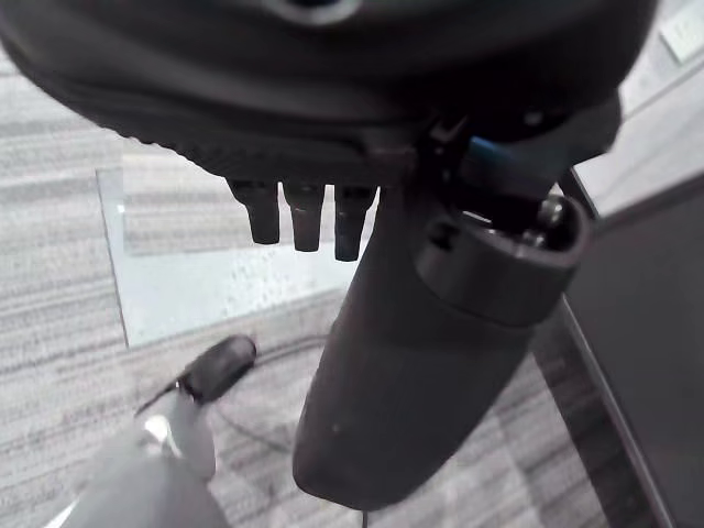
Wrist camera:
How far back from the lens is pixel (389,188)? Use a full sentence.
The camera sees pixel (389,188) at a depth of 7.1 cm.
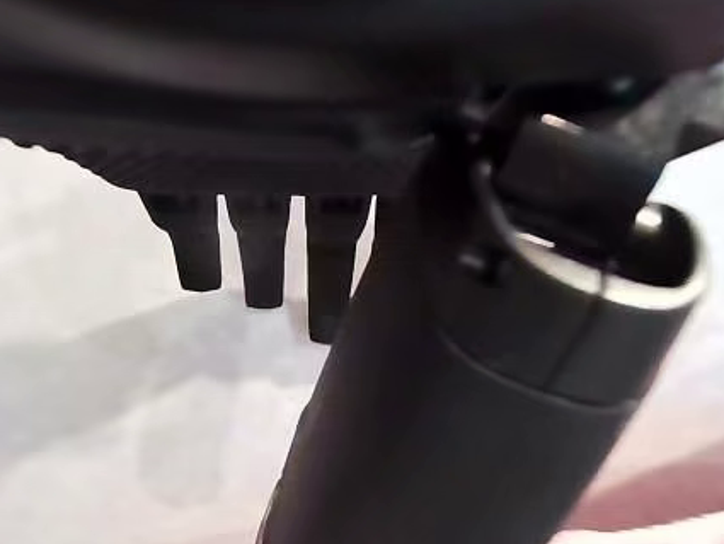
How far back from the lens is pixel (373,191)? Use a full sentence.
The camera sees pixel (373,191) at a depth of 7.5 cm.
